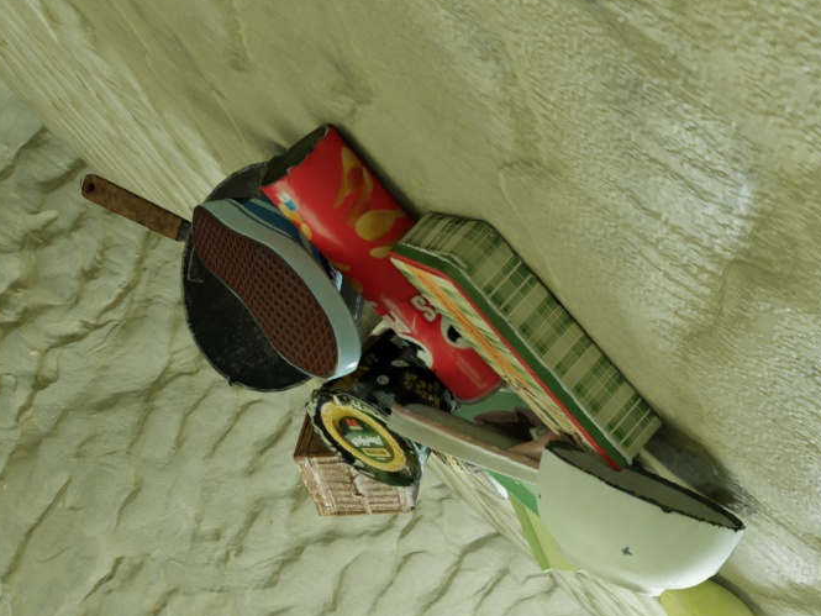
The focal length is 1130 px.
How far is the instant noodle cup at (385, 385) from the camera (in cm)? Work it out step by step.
Opposite edges: (329, 380), (418, 483)
Actual size across the view: about 13.5 cm
Size in the image = sqrt((418 - 329)^2 + (483 - 380)^2) = 136 px
Depth = focal length * actual size / size in the image = 1130 * 13.5 / 136 = 112.2 cm
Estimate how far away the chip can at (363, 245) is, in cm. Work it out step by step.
Opposite edges: (285, 151), (502, 383)
Actual size across the view: about 23.6 cm
Size in the image = sqrt((502 - 285)^2 + (383 - 151)^2) = 318 px
Depth = focal length * actual size / size in the image = 1130 * 23.6 / 318 = 83.9 cm
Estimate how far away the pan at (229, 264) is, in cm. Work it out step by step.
Opposite edges: (100, 176), (263, 391)
Actual size across the view: about 24.7 cm
Size in the image = sqrt((263 - 100)^2 + (391 - 176)^2) = 270 px
Depth = focal length * actual size / size in the image = 1130 * 24.7 / 270 = 103.4 cm
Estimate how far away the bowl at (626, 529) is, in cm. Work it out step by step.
Opposite edges: (535, 484), (730, 555)
Actual size across the view: about 15.0 cm
Size in the image = sqrt((730 - 535)^2 + (555 - 484)^2) = 208 px
Depth = focal length * actual size / size in the image = 1130 * 15.0 / 208 = 81.5 cm
